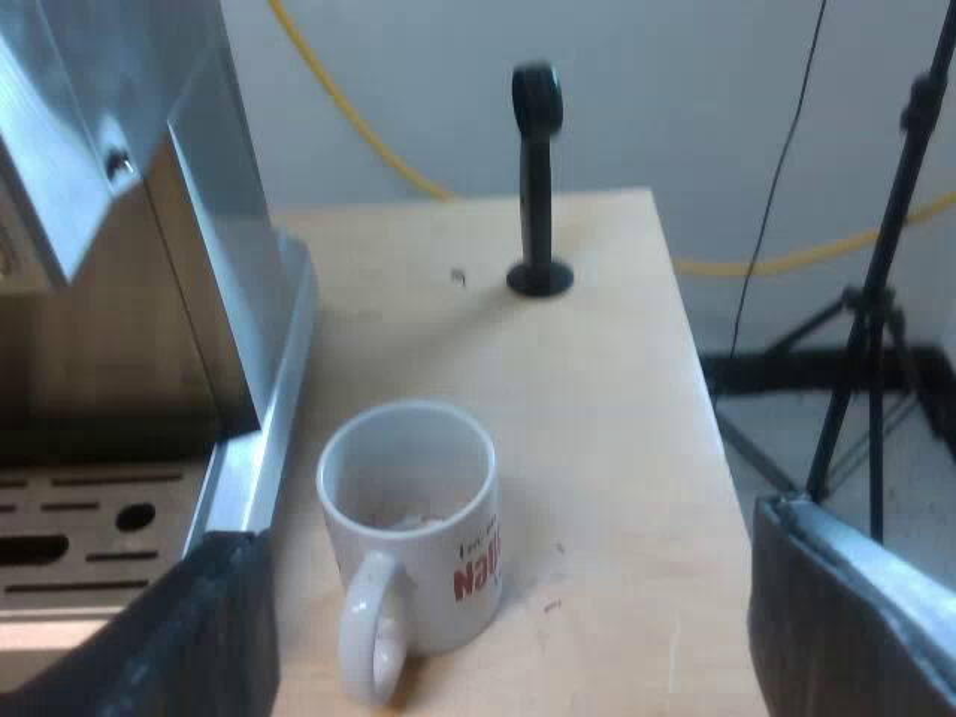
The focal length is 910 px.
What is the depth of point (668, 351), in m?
0.610
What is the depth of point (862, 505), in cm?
142.3
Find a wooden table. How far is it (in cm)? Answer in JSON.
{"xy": [598, 344], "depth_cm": 61.8}
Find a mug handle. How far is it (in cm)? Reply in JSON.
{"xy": [366, 643], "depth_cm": 37.3}
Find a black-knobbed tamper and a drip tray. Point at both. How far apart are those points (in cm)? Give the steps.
Black-knobbed tamper: pixel (535, 179), depth: about 61.1 cm
Drip tray: pixel (105, 523), depth: about 44.7 cm
Offset in the image plane: about 29.7 cm
Depth offset = 61.1 - 44.7 = 16.4 cm
Total distance = sqrt(offset in the image plane^2 + depth offset^2) = sqrt(29.7^2 + 16.4^2) = 33.9 cm
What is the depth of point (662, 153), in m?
1.245
